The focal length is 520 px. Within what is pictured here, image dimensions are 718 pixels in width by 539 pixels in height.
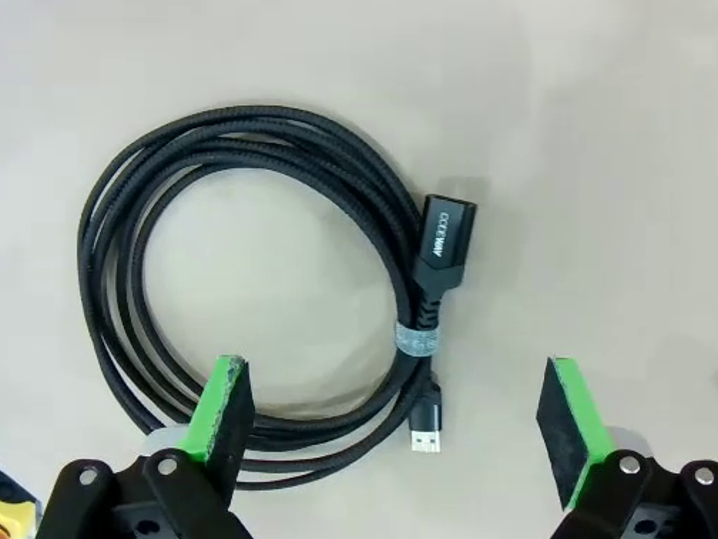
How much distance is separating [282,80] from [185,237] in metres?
0.073

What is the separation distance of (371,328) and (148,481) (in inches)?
4.92

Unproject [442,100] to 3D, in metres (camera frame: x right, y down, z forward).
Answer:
(0.029, -0.060, 0.173)

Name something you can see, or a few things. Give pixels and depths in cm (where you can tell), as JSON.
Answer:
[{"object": "coiled black braided cable", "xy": [275, 133]}, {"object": "tan counter", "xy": [601, 84], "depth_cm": 16.5}]

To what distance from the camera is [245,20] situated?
0.168m

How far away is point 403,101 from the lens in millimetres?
174

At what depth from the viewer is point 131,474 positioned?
9.8 cm

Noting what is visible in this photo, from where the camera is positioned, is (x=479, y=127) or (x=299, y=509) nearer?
(x=479, y=127)

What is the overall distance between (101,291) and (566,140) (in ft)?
0.641

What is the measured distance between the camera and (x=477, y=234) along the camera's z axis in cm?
18.9

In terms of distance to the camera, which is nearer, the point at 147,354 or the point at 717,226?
the point at 717,226

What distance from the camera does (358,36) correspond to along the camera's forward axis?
0.168m

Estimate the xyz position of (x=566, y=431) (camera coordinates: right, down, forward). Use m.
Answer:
(0.050, 0.039, 0.114)

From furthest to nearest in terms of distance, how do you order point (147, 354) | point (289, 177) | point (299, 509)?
point (299, 509) > point (147, 354) > point (289, 177)

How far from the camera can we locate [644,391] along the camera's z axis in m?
0.208

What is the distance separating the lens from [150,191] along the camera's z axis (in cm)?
18.7

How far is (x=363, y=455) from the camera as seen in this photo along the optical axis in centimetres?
22.0

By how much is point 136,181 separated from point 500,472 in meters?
0.207
